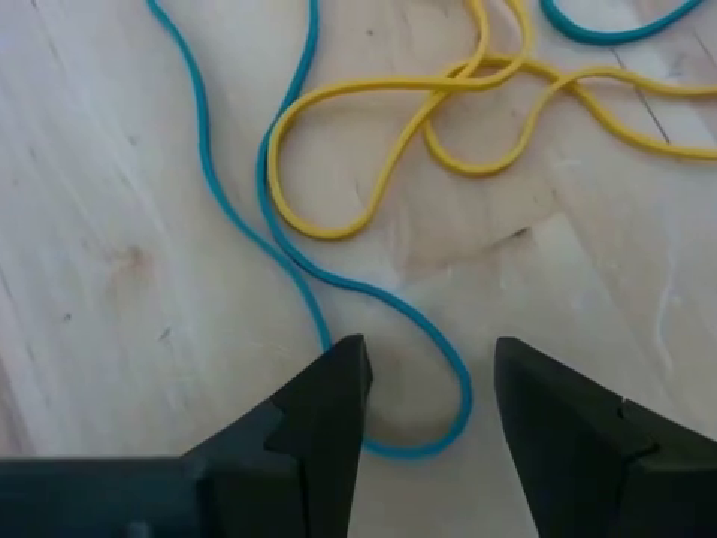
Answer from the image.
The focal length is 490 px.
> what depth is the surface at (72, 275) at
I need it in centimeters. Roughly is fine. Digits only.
12
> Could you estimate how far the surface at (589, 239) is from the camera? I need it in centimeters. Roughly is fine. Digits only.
12
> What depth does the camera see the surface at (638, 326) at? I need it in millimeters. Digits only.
115
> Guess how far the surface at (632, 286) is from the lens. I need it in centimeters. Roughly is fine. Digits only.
12
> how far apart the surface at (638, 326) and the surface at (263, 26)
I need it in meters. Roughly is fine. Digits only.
0.12
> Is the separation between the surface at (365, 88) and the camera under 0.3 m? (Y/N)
Y
